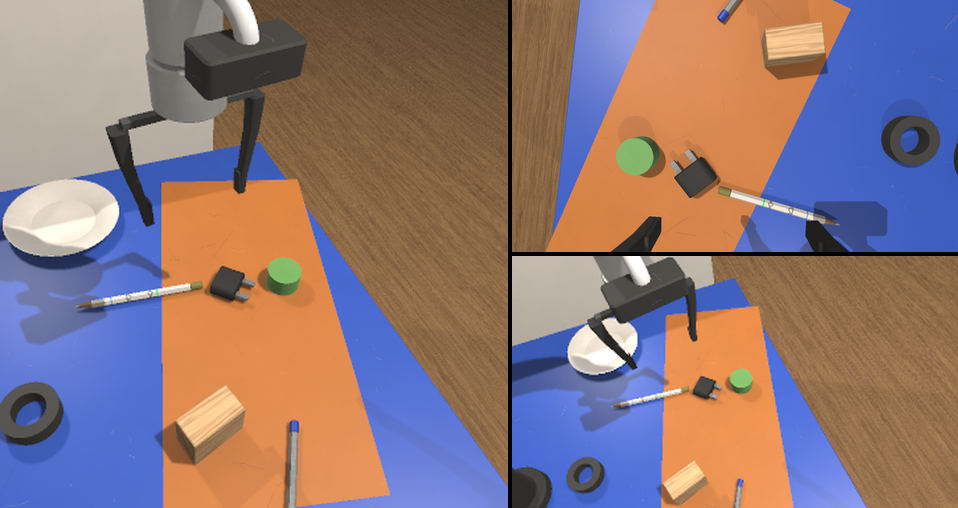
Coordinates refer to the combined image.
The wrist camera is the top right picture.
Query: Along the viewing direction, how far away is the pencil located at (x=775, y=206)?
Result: 32.1 cm
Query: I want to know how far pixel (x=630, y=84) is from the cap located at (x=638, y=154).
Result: 8.6 cm
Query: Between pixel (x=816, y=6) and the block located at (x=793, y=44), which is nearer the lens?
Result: the block located at (x=793, y=44)
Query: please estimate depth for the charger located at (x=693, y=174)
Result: 31.1 cm
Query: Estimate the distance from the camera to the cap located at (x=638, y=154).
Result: 30.4 cm
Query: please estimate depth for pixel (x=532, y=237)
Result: 116.3 cm
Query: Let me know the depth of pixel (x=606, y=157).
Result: 33.0 cm
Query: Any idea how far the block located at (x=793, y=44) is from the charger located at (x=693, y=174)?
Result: 17.6 cm
